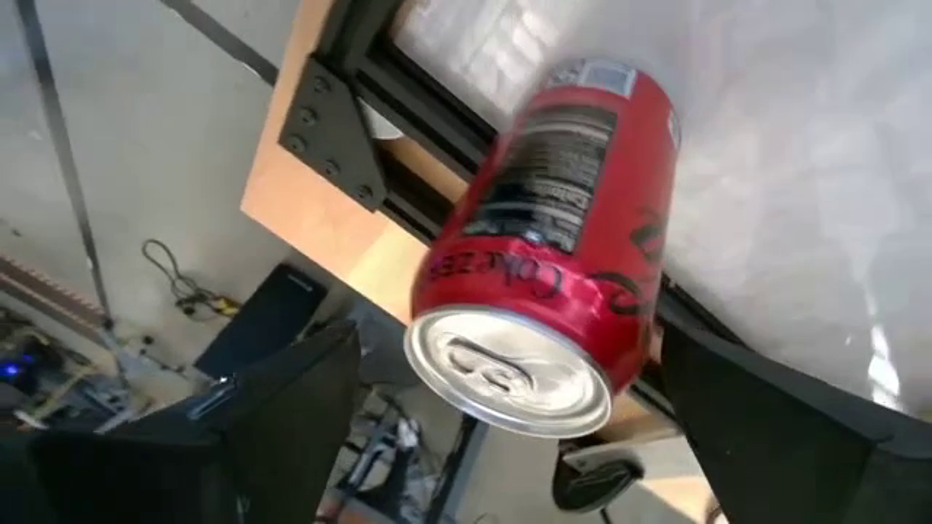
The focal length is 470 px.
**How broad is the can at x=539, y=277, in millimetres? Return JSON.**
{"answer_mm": 57}

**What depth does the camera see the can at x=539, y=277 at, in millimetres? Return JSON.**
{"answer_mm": 101}

